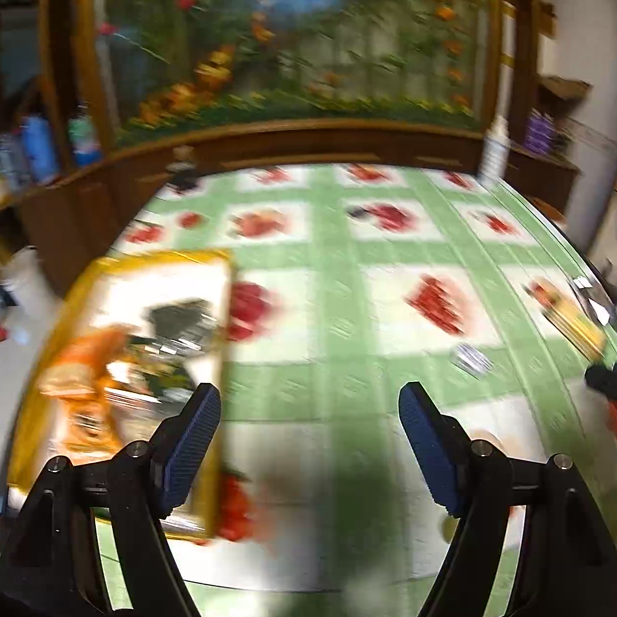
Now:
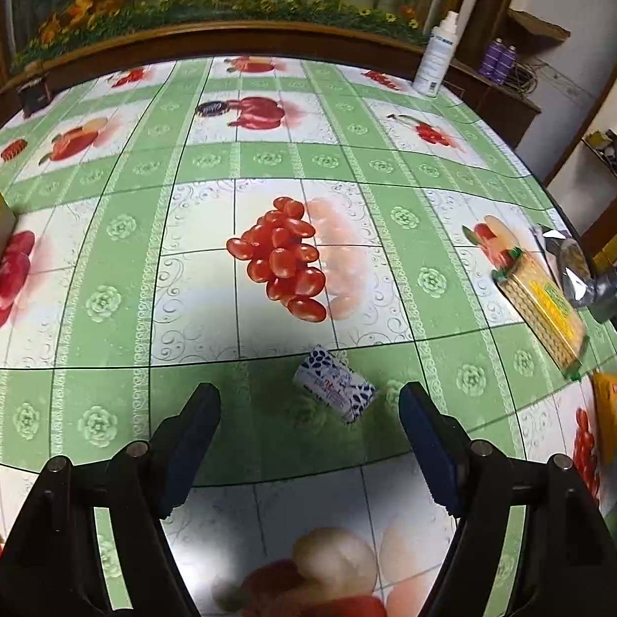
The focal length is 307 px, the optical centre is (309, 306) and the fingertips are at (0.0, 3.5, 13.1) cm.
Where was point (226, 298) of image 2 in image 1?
[412, 326]
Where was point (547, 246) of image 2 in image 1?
[579, 290]
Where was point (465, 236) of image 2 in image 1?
[525, 292]
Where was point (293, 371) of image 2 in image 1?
[452, 358]
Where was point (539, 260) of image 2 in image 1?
[573, 299]
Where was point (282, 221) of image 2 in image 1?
[429, 288]
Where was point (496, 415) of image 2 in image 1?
[552, 382]
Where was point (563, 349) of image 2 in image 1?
[590, 349]
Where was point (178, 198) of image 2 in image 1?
[366, 274]
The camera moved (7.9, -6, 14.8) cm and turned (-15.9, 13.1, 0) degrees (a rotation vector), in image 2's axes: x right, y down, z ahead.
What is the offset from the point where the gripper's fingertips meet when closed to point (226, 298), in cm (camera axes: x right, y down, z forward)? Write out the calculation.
Same point in image 1: (412, 326)
Lens distortion: too large to triangulate
Depth ≈ 15.8 cm
Right of the camera = (x - centre x) · depth / focal length = (226 - 309) · 15.8 / 307 = -4.3 cm
Down from the camera = (y - centre y) · depth / focal length = (298 - 306) · 15.8 / 307 = -0.4 cm
Offset = (right, down, depth) - fingertips = (-4.3, -0.4, 15.8) - (0.0, 3.5, 13.1) = (-4.3, -3.9, 2.7) cm
Between the fingers? no
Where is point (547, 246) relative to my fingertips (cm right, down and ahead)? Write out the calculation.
Same point in image 1: (579, 290)
Lens distortion: too large to triangulate
Depth ≈ 22.6 cm
Right of the camera ≈ 23.1 cm
Down from the camera ≈ -5.8 cm
Offset = (right, down, depth) - fingertips = (23.1, -5.8, 22.6) - (0.0, 3.5, 13.1) = (23.1, -9.3, 9.5) cm
Between the fingers? no
